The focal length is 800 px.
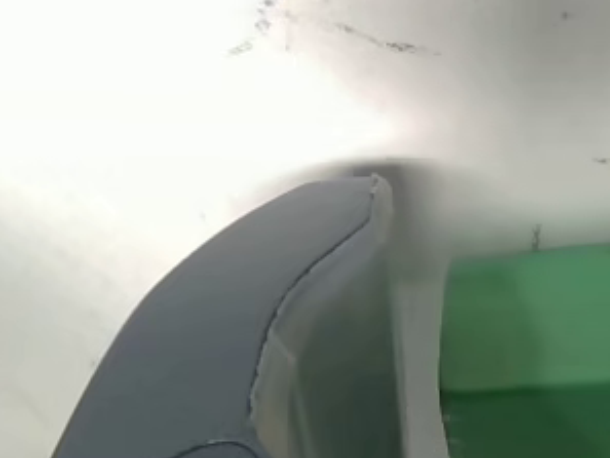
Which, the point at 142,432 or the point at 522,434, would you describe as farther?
the point at 522,434

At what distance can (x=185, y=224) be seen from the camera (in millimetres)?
164

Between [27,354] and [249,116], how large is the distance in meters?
0.08

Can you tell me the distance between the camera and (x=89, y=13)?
0.14 meters

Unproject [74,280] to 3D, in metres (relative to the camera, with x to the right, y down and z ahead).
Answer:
(-0.049, 0.011, 0.177)

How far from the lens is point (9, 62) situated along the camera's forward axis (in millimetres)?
153

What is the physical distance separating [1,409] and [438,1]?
0.475 ft

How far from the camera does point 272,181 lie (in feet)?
0.51

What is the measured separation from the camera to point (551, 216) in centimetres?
14.8

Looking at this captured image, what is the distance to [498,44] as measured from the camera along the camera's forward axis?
134 mm

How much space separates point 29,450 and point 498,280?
132 mm

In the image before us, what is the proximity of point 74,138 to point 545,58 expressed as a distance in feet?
0.29

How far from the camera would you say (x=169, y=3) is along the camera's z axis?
5.56 inches

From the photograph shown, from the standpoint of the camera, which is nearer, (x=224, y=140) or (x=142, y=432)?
(x=142, y=432)

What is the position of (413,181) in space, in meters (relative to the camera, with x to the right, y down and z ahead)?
(0.021, -0.009, 0.150)

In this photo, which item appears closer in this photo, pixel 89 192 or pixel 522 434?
pixel 522 434

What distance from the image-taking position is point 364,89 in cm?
14.2

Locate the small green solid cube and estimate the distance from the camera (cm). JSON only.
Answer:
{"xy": [572, 383], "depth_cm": 11.8}
